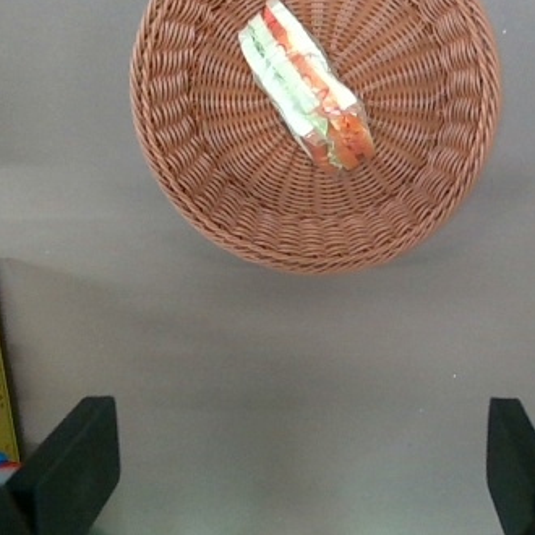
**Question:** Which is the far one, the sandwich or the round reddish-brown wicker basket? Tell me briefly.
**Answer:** The round reddish-brown wicker basket, it's more distant.

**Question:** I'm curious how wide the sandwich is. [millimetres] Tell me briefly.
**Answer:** Roughly 47 mm.

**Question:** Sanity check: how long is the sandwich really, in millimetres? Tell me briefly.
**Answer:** 145 mm, roughly.

